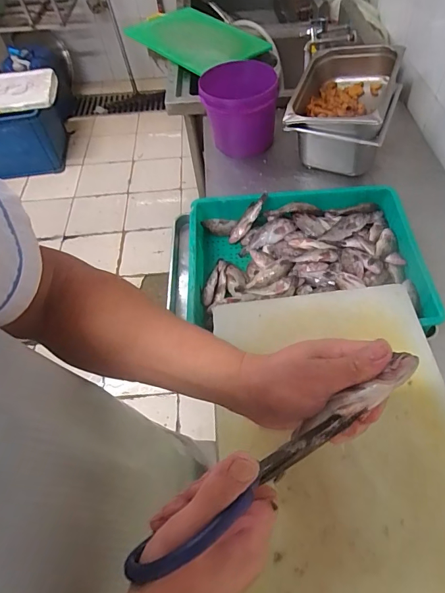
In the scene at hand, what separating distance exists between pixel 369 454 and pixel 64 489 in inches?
18.25

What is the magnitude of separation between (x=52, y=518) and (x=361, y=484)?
0.450 m

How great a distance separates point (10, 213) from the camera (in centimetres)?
38.9

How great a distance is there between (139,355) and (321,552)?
1.296 feet

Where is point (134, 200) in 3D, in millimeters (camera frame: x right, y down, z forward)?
(-503, -578, 2338)

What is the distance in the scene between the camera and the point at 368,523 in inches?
21.86

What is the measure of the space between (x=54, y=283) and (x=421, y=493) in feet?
1.858

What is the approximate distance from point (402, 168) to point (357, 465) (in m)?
0.821

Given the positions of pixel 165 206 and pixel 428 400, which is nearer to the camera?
pixel 428 400

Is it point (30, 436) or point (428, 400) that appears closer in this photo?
point (30, 436)

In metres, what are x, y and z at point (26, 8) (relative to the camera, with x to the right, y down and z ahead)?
(-1.101, -1.646, 2.241)

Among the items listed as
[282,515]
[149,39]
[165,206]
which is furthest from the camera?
[165,206]

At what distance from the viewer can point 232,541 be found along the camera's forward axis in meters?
0.291

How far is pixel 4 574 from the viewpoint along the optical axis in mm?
262

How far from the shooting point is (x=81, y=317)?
411 mm

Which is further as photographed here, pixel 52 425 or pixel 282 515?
pixel 282 515

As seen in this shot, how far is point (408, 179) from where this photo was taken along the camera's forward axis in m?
1.028

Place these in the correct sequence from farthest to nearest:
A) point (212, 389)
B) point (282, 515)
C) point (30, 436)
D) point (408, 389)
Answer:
point (408, 389) > point (282, 515) > point (212, 389) > point (30, 436)

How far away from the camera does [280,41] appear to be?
1564mm

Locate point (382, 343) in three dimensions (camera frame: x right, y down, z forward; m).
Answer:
(0.132, 0.037, 0.310)

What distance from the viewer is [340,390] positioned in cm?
31.3

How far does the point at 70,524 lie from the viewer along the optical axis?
31.6 cm

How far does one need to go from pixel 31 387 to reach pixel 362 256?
0.742 metres
